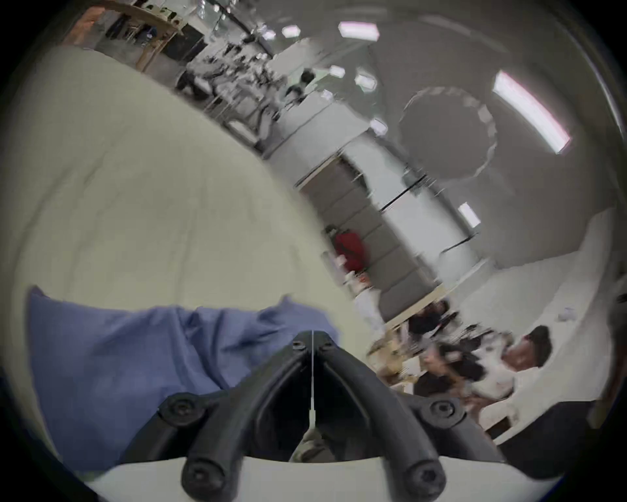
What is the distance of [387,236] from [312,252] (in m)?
0.550

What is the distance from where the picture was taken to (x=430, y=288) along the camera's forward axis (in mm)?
842

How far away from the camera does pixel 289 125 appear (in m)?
3.071

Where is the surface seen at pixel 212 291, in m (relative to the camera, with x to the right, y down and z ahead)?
(-0.126, 0.050, 0.208)

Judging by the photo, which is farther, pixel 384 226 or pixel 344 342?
pixel 384 226

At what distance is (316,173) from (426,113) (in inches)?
42.78

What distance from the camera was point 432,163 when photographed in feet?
3.920

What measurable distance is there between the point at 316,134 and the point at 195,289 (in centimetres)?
331.6

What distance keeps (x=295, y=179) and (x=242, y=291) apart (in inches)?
113.72

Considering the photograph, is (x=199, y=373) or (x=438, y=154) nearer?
(x=199, y=373)

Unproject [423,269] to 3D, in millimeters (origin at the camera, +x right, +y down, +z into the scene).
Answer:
(592, 97, 893)

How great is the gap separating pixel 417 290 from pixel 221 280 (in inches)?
37.22

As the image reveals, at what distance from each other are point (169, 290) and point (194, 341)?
6.2 cm

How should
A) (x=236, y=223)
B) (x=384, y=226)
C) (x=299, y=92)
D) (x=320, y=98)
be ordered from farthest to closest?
(x=320, y=98)
(x=299, y=92)
(x=384, y=226)
(x=236, y=223)

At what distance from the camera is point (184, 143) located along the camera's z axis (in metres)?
0.335

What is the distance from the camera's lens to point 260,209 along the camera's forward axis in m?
0.502

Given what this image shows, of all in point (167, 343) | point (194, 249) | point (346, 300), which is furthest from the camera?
point (346, 300)

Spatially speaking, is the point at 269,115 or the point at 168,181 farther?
the point at 269,115

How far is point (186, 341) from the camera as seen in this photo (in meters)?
0.130

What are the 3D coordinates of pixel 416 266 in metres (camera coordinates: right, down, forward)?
(0.554, 0.079, 0.902)

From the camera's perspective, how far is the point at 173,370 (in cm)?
10.7

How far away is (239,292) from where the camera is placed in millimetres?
250

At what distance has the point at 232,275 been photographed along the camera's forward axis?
0.257 m
